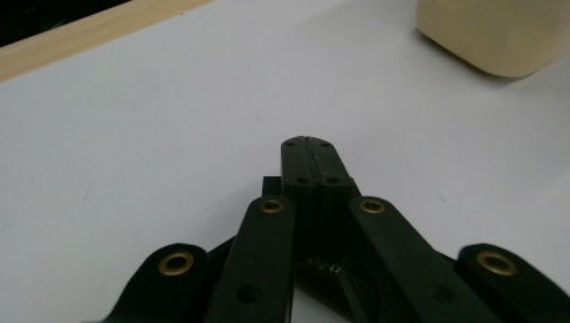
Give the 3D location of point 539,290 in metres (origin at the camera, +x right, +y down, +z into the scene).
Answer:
(0.046, 0.023, 0.052)

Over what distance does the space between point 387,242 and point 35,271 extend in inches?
5.82

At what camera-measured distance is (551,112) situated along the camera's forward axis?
147mm

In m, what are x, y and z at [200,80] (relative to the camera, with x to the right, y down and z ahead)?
(-0.053, -0.052, 0.186)

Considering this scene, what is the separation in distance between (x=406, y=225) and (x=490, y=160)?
98 millimetres

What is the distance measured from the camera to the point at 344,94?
166 millimetres

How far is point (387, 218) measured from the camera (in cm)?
6.9

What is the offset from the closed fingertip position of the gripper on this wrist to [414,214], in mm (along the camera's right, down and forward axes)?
(45, 16, 11)

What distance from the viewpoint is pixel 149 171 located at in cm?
14.8

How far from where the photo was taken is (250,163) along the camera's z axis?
0.474 feet

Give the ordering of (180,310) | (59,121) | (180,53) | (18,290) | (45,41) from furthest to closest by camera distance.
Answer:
(45,41)
(180,53)
(59,121)
(18,290)
(180,310)

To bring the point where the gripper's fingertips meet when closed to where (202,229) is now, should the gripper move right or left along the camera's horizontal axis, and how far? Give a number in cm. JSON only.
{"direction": "left", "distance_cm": 4.6}

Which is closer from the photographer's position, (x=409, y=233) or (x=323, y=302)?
(x=409, y=233)

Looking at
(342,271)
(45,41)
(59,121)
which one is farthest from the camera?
(45,41)

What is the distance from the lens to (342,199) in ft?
0.258

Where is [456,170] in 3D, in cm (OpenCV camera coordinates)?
(8.0, 0.4, 13.4)

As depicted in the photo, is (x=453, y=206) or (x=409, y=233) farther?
(x=453, y=206)

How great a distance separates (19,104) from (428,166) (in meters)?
0.252

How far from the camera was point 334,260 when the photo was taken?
83 mm

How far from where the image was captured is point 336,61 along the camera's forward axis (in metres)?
0.184

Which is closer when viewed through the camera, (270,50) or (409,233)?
(409,233)

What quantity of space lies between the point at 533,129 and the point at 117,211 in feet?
0.675

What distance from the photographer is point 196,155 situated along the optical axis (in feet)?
0.494

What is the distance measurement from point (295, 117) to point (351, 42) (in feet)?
0.249

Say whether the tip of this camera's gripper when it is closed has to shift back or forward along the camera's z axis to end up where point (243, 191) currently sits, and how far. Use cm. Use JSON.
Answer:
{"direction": "forward", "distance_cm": 2.4}

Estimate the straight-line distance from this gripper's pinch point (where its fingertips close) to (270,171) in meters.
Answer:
0.033

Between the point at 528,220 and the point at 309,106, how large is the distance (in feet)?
0.364
